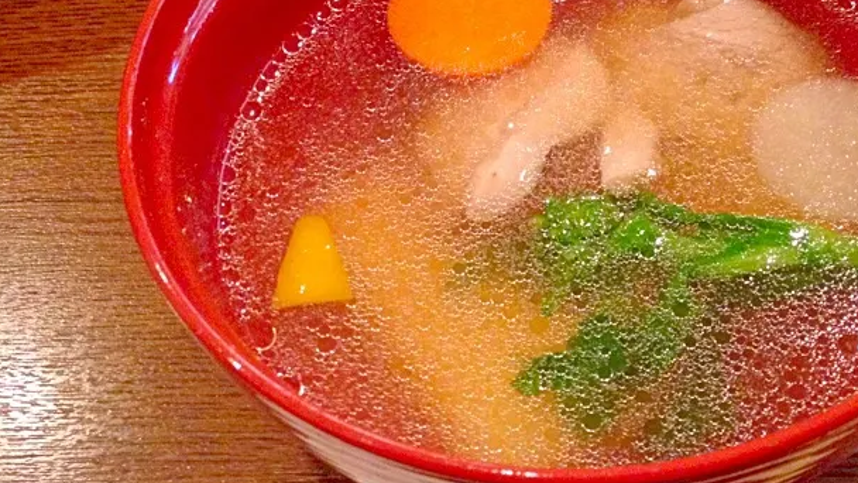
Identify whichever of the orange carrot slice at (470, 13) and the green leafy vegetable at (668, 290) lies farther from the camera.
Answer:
The orange carrot slice
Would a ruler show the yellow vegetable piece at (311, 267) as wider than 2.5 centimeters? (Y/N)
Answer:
N
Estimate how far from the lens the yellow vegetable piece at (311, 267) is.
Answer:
Approx. 20.4 centimeters
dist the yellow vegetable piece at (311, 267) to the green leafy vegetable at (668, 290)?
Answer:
Approx. 4.8 centimeters
